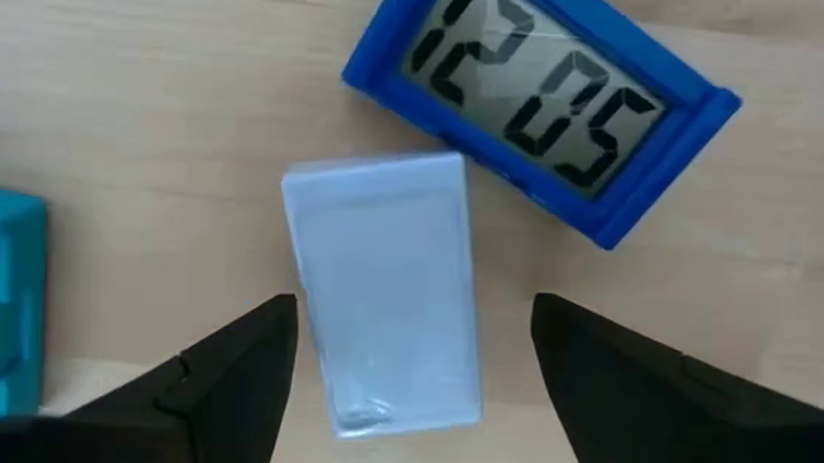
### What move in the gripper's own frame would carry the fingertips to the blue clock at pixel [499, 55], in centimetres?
1.1 cm to the right, 5.5 cm up, 0.7 cm back

